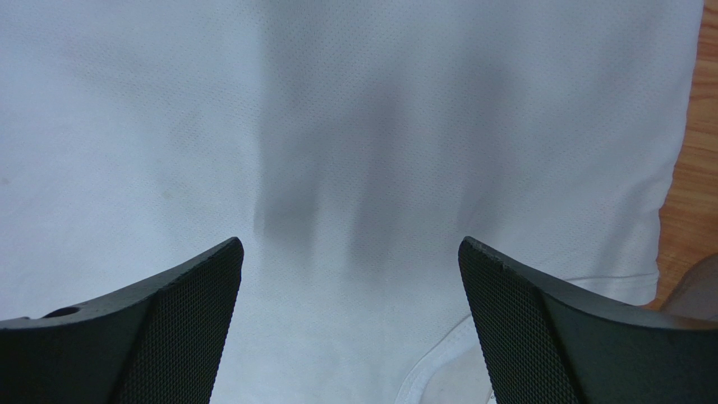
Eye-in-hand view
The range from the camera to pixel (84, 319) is 2.7 in.
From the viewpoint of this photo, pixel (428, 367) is 7.9 in away.
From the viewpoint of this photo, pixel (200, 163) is 6.1 in away.
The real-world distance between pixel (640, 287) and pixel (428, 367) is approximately 4.5 in.
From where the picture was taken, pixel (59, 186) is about 6.3 in away.
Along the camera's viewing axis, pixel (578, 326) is 2.8 in out.
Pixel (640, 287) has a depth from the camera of 6.9 in.
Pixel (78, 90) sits 5.6 in from the camera.
